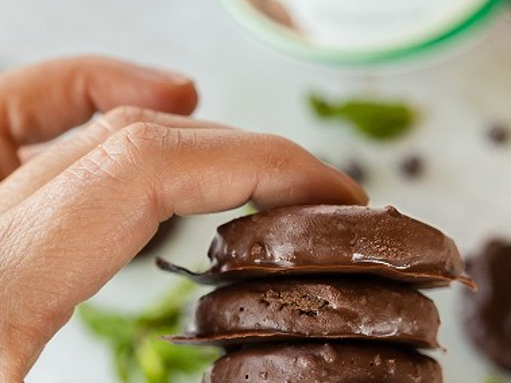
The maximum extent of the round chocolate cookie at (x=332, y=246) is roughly 5.8cm.
